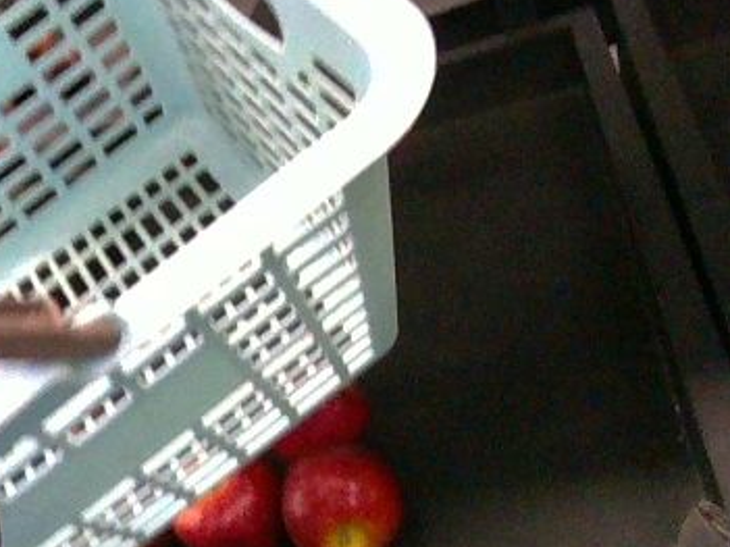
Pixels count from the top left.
more remote of the surface at [98, 466] and the surface at [728, 392]: the surface at [728, 392]
viewer distance to the surface at [30, 371]: 8.0 in
the surface at [186, 258] z distance from camera: 8.7 in
